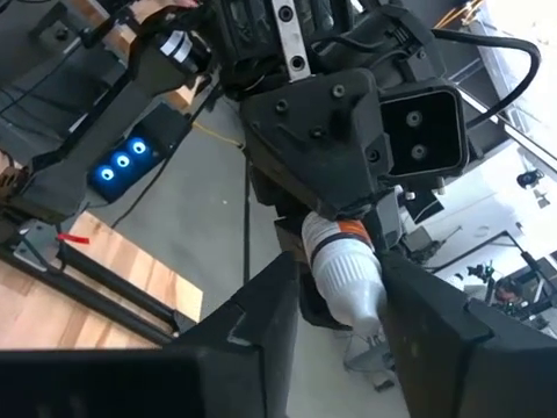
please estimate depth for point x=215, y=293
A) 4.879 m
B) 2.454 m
B)
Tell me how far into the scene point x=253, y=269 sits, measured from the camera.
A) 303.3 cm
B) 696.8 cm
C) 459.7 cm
A)
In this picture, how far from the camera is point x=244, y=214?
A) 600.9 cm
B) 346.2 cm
B)
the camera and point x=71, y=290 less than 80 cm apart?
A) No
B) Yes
B)
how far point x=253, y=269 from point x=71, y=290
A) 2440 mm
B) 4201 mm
A)
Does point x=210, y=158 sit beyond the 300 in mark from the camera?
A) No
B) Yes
A)
